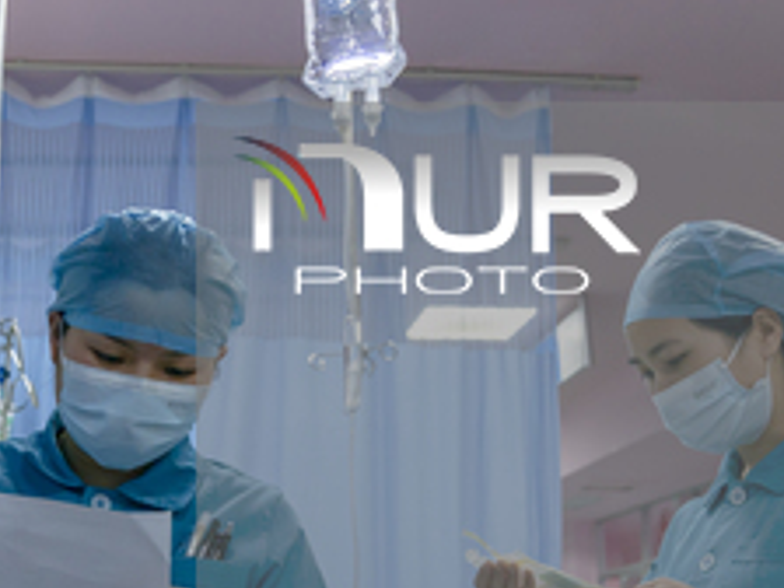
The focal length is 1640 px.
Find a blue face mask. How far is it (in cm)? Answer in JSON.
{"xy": [124, 414], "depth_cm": 173.8}
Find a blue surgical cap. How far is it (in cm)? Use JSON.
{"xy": [743, 285], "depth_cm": 175.8}
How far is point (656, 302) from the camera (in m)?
1.78
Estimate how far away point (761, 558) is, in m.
1.67
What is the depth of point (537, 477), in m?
1.79
